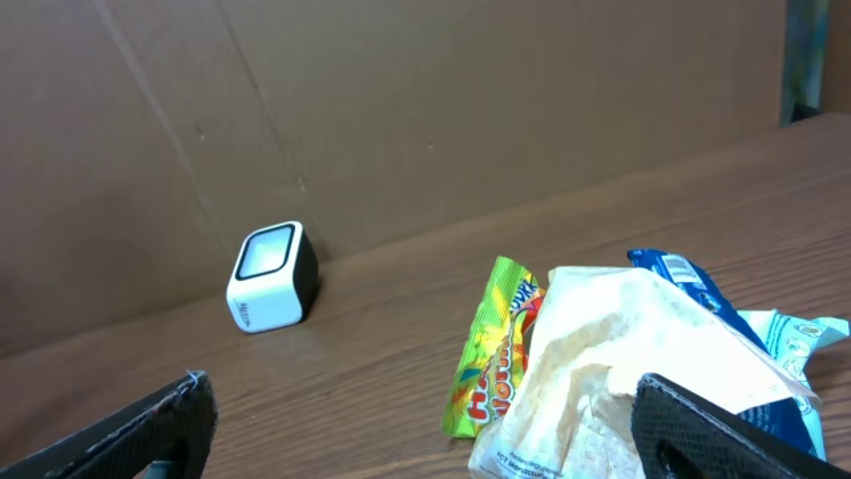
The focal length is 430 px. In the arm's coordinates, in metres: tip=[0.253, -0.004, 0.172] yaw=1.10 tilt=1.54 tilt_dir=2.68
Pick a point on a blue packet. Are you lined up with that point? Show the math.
Blue packet: pixel (775, 417)
Where the gripper would land if lowered vertically: below the picture
Error right in the picture ~ 0.122 m
Error up in the picture ~ 0.062 m
Picture right, in the arm's axes = (cos(yaw), sin(yaw)) = (cos(1.10), sin(1.10)) = (0.454, 0.891)
Picture up, in the arm's axes = (-sin(yaw), cos(yaw)) = (-0.891, 0.454)
Move = error right * picture right + error up * picture up = 0.122 * (0.454, 0.891) + 0.062 * (-0.891, 0.454) = (0.000, 0.137) m
Goal = tip + move = (0.253, -0.004) + (0.000, 0.137) = (0.253, 0.133) m
Length of the move = sqrt(0.000**2 + 0.137**2) = 0.137 m
Lined up (within 0.02 m)? 0.137 >= 0.02, so no
